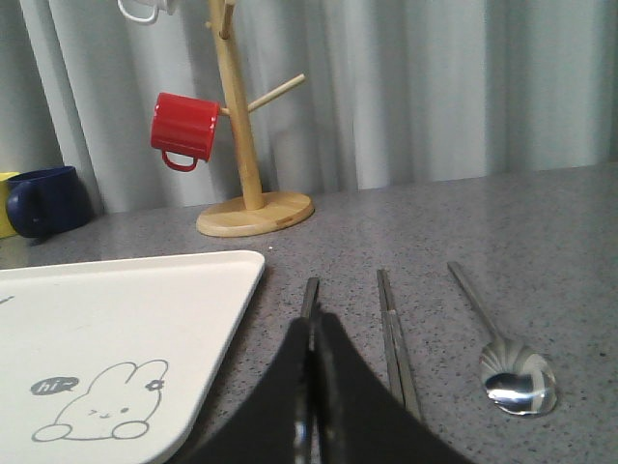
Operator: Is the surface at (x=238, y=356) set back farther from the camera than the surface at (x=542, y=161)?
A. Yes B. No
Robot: B.
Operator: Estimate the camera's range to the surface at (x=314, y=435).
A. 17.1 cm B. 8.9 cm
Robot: B.
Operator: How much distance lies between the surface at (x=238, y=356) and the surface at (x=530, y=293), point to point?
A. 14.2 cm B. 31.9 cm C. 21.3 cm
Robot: C.
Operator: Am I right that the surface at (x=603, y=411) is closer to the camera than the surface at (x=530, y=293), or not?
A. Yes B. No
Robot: A.
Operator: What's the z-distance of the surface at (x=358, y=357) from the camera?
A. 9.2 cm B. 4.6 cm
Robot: A.
